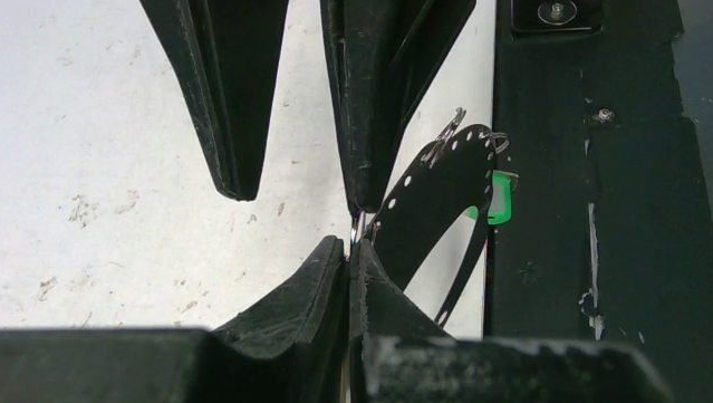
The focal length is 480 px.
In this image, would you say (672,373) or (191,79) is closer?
(191,79)

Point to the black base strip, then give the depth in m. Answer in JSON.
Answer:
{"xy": [587, 255], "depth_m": 0.305}

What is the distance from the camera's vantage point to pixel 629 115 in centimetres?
34.0

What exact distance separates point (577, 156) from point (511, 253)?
0.087 metres

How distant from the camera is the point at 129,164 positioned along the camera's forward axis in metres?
0.440

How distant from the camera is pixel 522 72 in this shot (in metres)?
0.379

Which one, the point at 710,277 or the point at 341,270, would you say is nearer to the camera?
the point at 341,270

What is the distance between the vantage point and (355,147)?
0.404 ft

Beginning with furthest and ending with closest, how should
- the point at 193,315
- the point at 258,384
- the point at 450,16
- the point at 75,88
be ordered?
the point at 75,88, the point at 193,315, the point at 450,16, the point at 258,384

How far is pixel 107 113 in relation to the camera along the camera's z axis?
0.480 metres

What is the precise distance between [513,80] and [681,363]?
22.5 cm

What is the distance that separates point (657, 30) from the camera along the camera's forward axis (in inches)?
14.39

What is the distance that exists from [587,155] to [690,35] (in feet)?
0.438

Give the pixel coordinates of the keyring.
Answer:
(443, 140)

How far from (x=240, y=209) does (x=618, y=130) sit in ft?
0.949

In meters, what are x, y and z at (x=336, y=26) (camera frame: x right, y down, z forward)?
(-0.005, -0.041, 0.112)

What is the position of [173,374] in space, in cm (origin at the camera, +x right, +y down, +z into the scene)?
(-1.2, 1.2, 3.3)

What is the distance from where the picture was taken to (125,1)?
56.0 cm

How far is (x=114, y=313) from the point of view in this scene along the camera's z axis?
374 mm
